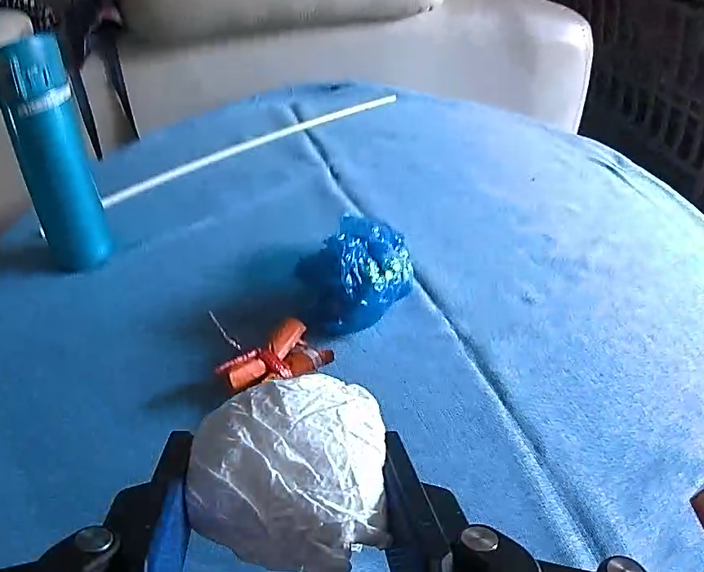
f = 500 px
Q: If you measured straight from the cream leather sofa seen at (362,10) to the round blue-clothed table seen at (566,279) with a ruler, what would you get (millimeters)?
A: 556
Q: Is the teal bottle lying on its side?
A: No, it's upright.
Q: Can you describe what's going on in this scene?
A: A gripper with two dark jaws is holding a crumpled white ball-like bundle over a table covered in blue cloth. Nearby are a shiny blue crumpled bundle, some small orange pieces tied with red, a teal bottle and a long white stick. A pale leather seat stands behind the table.
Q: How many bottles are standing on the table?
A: One
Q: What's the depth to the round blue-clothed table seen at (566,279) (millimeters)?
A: 427
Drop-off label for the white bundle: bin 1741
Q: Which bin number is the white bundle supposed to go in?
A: Bin 1741
